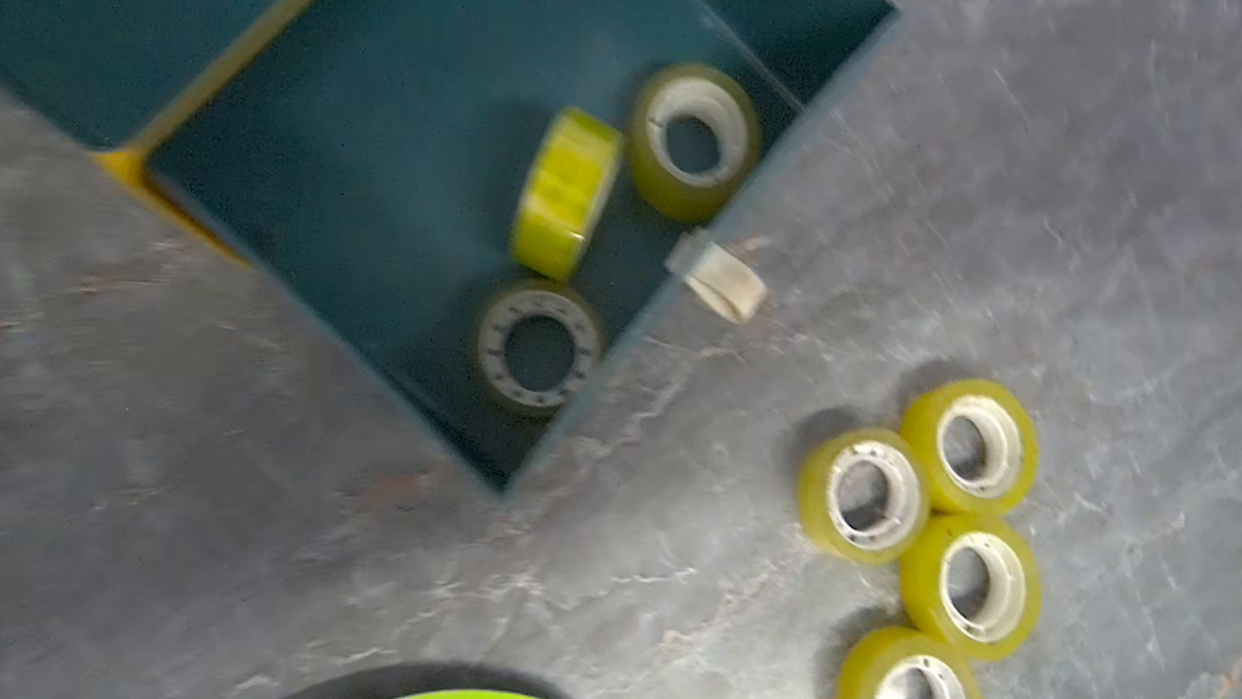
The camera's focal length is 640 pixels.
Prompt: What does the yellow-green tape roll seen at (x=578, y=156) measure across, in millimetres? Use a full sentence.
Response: To fit around the yellow-green tape roll seen at (x=578, y=156), the fingers should spread 23 mm.

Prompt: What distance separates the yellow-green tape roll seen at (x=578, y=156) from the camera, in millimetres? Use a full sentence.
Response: The yellow-green tape roll seen at (x=578, y=156) has a depth from the camera of 185 mm.

